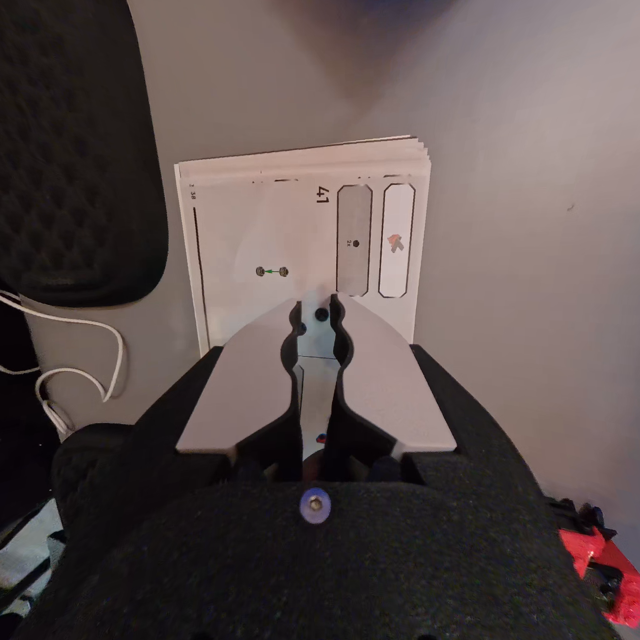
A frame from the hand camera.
Judging by eye, the spot at pixel [375, 287] is fourteen centimetres from the camera.
The spot at pixel [191, 2] appears at a camera distance of thirteen centimetres.
The depth at the spot at pixel [54, 188] is fifteen centimetres.
